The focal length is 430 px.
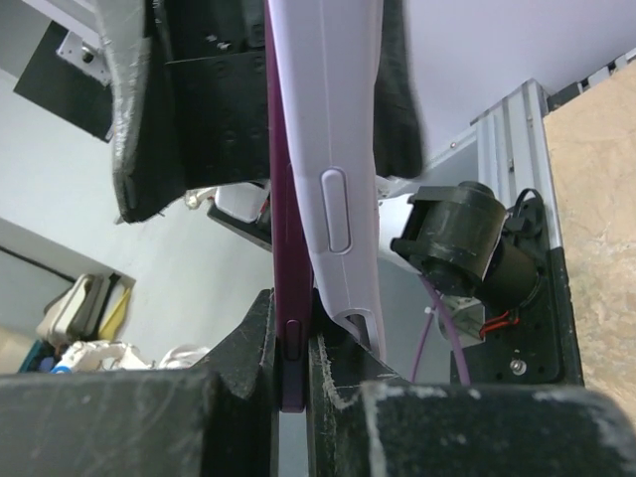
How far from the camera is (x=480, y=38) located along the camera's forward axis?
54.4cm

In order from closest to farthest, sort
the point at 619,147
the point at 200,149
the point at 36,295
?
the point at 200,149 → the point at 619,147 → the point at 36,295

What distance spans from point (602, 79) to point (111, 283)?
2442 millimetres

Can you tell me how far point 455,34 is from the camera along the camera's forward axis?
545mm

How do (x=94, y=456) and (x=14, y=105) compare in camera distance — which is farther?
(x=14, y=105)

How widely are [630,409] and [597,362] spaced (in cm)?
4.2

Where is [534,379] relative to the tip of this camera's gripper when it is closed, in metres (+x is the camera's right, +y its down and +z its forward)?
(0.194, 0.092, 0.227)

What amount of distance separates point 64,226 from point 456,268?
2.531 meters

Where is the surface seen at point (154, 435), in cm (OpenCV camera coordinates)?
(-1.2, 1.4, 3.0)

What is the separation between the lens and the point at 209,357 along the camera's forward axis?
0.283 feet

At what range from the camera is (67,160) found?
2.522 meters

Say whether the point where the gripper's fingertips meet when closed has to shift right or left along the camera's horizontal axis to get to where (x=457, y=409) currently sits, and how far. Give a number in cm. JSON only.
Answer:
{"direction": "right", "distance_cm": 2.0}

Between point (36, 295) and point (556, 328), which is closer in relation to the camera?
point (556, 328)

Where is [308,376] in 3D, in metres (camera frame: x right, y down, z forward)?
(-0.002, 0.024, 0.075)

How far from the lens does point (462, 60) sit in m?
0.572

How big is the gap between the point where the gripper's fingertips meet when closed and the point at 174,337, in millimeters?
2501

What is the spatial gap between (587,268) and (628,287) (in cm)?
4.0

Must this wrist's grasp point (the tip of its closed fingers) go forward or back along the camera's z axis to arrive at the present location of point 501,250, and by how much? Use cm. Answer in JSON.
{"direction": "forward", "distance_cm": 24.2}

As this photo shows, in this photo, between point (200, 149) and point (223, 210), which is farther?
point (223, 210)

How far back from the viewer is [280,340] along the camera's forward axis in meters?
0.097

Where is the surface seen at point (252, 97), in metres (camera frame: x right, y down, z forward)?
(-0.025, -0.053, 0.162)

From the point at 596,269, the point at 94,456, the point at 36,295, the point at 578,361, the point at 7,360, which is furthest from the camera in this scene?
the point at 36,295

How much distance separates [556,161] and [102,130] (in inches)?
38.45

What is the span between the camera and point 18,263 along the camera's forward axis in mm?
2364

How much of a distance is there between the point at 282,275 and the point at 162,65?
8.5 cm

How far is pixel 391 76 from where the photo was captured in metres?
0.111

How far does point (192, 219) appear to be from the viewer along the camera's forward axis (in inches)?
112.55
